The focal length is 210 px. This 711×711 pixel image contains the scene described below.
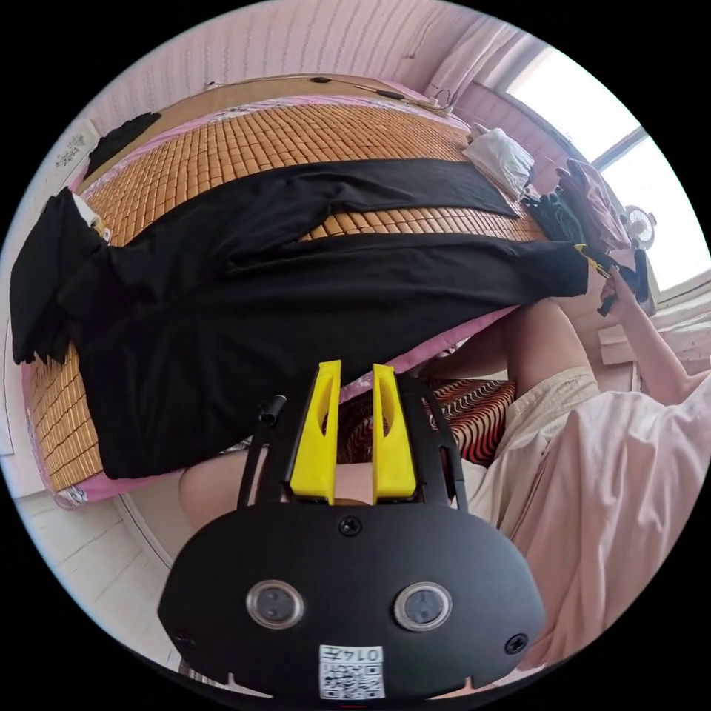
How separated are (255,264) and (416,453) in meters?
0.265

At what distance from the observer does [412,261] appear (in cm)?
28.3

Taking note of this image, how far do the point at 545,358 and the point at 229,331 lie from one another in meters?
0.501

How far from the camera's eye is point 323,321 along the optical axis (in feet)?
0.791

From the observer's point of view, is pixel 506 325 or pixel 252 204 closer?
pixel 252 204

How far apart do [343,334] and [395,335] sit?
0.221 feet

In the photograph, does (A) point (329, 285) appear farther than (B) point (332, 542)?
Yes

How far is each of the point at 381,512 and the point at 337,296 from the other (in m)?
0.236

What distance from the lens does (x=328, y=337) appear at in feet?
0.790

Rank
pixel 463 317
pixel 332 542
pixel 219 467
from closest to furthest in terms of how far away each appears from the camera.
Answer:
1. pixel 332 542
2. pixel 219 467
3. pixel 463 317

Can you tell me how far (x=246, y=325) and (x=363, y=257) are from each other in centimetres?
17.4

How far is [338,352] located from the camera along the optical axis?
242 millimetres

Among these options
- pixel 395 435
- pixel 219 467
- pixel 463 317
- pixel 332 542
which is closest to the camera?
pixel 332 542

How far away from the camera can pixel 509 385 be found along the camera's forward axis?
1.066 feet

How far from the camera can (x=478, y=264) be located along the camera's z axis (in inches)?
12.61

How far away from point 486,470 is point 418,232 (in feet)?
1.255

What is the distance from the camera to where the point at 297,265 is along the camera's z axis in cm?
23.9

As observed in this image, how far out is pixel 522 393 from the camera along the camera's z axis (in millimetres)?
297

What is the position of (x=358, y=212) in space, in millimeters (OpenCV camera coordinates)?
(-1, -237, 282)

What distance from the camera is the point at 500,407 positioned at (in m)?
0.293

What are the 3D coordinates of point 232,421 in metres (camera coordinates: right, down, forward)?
(-0.143, 0.067, 0.207)

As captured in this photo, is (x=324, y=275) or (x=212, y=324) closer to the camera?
(x=212, y=324)

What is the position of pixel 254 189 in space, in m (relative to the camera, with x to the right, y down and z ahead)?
(-0.165, -0.275, 0.238)
